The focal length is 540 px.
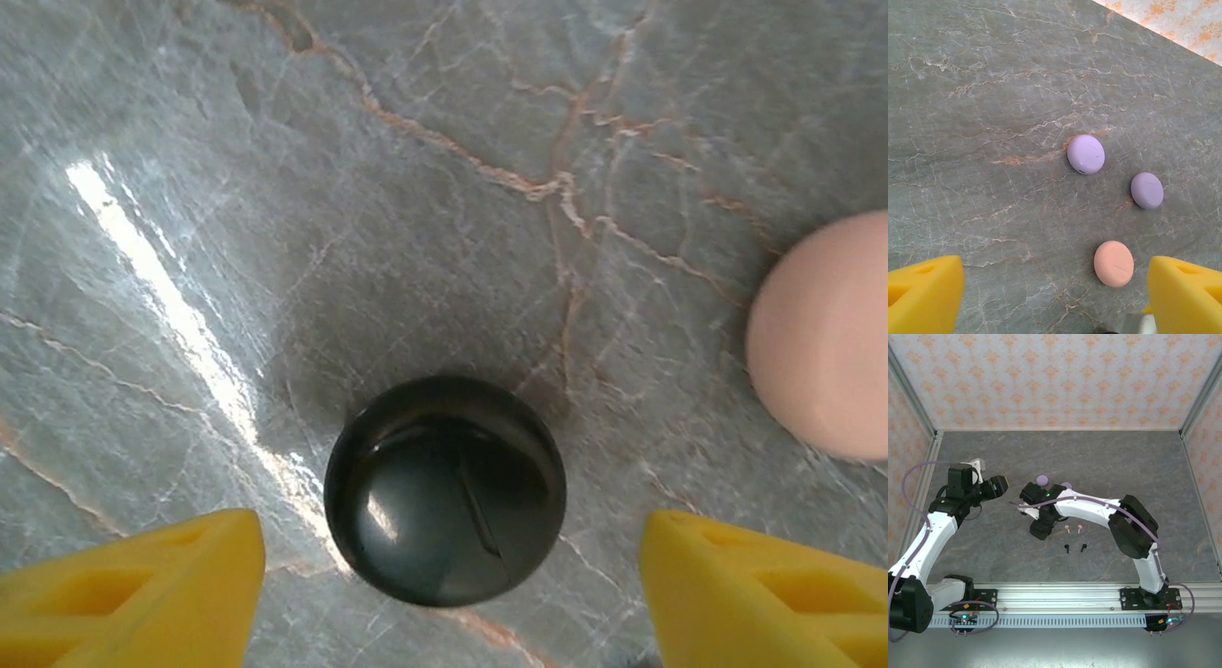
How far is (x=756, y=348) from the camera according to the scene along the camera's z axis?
0.107m

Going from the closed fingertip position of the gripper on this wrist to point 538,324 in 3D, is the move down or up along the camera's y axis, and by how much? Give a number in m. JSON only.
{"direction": "up", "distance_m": 0.036}

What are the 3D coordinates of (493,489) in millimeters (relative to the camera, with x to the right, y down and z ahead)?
(8, 31, 106)

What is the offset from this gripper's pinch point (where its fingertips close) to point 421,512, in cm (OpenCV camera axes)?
(-0.6, 0.1, 1.3)

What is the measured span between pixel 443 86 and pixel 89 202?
0.074 m

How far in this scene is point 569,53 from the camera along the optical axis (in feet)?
0.337

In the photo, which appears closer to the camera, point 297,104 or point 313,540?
point 297,104

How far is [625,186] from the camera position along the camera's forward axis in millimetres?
109

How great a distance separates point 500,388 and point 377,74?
0.215ft

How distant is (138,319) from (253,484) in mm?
44

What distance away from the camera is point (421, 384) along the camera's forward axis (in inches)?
4.24

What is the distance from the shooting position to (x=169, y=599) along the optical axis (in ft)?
0.213

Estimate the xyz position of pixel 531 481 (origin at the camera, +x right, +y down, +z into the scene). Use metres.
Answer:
(0.016, 0.030, 0.106)

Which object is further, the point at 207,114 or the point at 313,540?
the point at 313,540

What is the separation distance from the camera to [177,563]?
0.232ft

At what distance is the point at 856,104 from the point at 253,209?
122 mm

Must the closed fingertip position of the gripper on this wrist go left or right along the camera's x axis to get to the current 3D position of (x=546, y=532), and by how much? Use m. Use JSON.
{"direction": "right", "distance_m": 0.019}

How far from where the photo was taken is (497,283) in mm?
113

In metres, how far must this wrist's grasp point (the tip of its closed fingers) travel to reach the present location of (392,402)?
0.027

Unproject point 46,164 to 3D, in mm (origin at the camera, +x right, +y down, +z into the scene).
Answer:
(-79, -32, 105)

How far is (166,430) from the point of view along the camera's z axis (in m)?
0.119

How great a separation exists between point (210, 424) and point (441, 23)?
9.5cm

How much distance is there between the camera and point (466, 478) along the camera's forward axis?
0.344 ft

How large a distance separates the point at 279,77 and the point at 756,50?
0.091 metres
